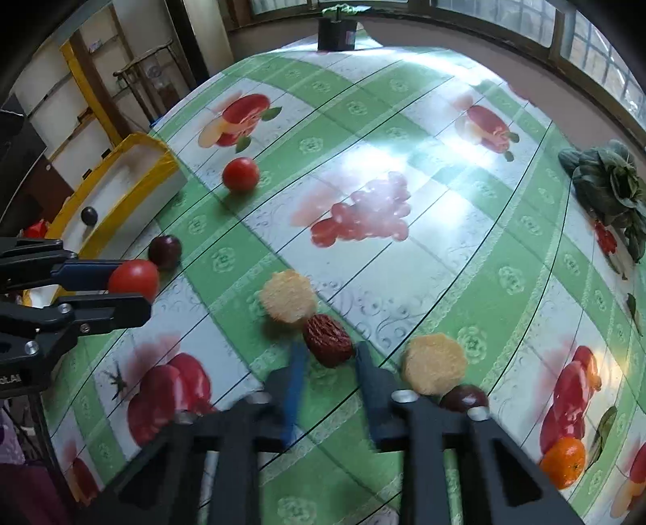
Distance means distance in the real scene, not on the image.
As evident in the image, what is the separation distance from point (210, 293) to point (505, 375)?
0.19 metres

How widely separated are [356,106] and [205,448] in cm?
28.8

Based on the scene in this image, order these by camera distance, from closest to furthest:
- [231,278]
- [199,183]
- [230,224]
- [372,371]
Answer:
[372,371], [231,278], [230,224], [199,183]

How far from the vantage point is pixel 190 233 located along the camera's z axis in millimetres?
182

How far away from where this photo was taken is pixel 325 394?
122 millimetres

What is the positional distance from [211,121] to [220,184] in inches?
4.15

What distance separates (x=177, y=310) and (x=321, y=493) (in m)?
0.15

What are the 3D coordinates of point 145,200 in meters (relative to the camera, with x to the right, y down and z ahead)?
(-0.159, -0.077, 0.168)

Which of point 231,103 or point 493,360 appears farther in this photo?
point 231,103

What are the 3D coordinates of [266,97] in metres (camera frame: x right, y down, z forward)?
(-0.066, -0.213, 0.214)

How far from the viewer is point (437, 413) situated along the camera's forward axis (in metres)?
0.07

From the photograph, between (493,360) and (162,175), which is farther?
(162,175)

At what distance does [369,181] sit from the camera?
17.9 centimetres

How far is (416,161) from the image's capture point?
186mm

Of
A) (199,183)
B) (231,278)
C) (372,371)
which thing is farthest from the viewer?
(199,183)

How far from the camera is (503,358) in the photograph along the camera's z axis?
11.6cm

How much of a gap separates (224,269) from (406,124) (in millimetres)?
218

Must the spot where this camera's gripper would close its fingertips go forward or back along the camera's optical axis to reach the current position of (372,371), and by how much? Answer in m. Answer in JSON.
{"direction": "back", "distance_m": 0.035}

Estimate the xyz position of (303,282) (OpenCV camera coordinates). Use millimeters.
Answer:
(-11, -2, 133)

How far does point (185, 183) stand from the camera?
0.20 metres

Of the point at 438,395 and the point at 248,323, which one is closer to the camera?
the point at 438,395

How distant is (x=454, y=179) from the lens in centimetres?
17.5

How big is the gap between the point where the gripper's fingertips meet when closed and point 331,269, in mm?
52

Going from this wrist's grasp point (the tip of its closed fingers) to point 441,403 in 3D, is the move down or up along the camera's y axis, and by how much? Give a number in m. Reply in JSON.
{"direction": "down", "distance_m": 0.019}

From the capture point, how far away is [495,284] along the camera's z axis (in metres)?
0.14

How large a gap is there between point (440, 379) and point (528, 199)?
0.633 ft

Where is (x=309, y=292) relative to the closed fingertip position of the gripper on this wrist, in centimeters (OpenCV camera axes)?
(-0.9, -3.3, 0.2)
